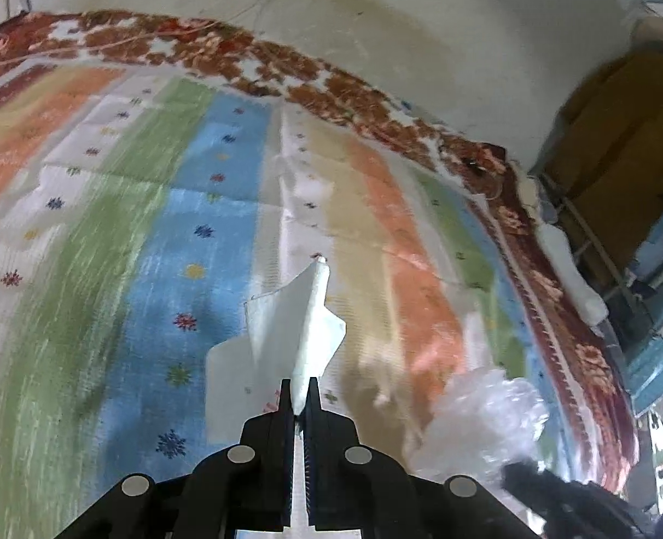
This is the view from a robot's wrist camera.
Query: The white paper tissue at x=288, y=339 or the striped bedspread at x=85, y=254: which one is nearer the camera? Answer in a sentence.
Result: The closer one is the white paper tissue.
Query: Would the bag at x=484, y=424 be farther from the viewpoint than the point at x=177, y=88? True or false?
Result: false
Query: In terms of distance to the camera, which is greater: the point at x=545, y=353 or the point at x=534, y=151? Answer in a sentence.
Result: I'd go with the point at x=534, y=151.
Query: Check whether the point at x=115, y=386 lies at a greater depth than the point at x=376, y=338. True or false?
Result: false
